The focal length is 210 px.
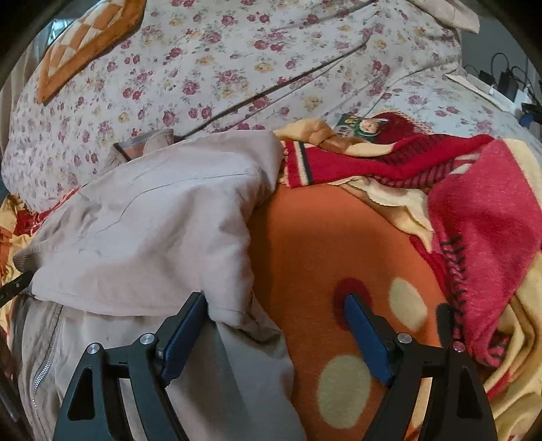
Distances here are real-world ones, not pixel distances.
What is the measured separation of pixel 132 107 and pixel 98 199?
0.693 ft

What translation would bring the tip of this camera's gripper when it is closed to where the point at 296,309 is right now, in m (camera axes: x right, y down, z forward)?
(0.013, 0.004, -0.014)

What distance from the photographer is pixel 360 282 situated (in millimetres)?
121

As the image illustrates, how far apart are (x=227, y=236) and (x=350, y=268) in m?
0.080

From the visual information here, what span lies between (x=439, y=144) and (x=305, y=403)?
24.9 centimetres

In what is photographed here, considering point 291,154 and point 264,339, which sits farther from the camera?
point 291,154

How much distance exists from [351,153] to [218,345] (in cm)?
22.3

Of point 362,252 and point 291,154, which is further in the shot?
point 291,154

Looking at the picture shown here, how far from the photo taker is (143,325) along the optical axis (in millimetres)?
103

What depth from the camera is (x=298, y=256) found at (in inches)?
5.49

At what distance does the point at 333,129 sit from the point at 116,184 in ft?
0.950

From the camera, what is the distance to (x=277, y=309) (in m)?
0.117

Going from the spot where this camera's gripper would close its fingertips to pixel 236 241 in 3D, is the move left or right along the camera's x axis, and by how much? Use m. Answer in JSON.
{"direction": "left", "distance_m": 0.019}

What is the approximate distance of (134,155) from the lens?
0.270m

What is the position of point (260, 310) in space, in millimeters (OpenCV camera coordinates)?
(-6, 36, 102)

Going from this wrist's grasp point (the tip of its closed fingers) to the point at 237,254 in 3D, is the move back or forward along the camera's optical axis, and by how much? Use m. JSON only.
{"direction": "back", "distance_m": 0.031}

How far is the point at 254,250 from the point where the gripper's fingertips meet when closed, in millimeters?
37

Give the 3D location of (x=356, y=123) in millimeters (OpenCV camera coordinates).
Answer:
(116, -162, 243)

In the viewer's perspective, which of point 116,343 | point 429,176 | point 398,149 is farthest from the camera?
point 398,149

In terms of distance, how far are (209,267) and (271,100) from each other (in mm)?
284

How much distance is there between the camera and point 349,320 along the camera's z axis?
3.99 inches

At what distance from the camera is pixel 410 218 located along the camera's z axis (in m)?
0.145

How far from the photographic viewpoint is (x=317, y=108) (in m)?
0.275

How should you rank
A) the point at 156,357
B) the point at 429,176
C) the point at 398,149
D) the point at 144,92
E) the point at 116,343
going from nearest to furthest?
the point at 156,357 < the point at 116,343 < the point at 429,176 < the point at 398,149 < the point at 144,92

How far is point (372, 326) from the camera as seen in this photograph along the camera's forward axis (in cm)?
7.8

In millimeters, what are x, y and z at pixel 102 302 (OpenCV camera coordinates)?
(-112, 41, 99)
